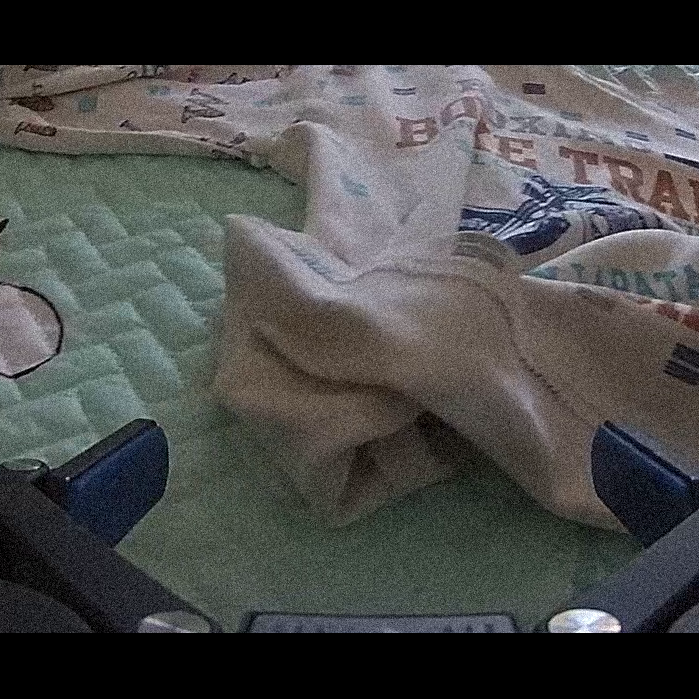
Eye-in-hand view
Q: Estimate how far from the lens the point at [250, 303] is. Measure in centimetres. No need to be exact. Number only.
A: 19
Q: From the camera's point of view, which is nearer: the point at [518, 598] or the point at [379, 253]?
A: point at [518, 598]
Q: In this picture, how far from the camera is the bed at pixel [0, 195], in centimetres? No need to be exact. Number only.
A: 25
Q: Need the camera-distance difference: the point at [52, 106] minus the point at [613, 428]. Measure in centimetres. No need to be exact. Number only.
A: 17
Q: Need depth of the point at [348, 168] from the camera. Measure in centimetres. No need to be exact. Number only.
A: 27
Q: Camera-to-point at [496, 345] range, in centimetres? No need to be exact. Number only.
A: 17
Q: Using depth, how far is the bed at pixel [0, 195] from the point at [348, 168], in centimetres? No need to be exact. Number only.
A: 14
